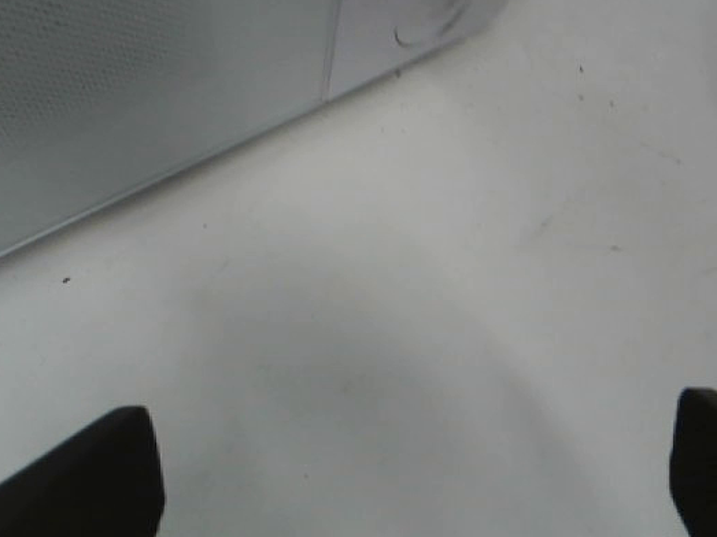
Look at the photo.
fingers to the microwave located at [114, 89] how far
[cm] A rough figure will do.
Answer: 14 cm
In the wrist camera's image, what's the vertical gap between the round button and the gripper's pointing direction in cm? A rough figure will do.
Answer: 7 cm up
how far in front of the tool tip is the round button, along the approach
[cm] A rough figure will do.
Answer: 19 cm
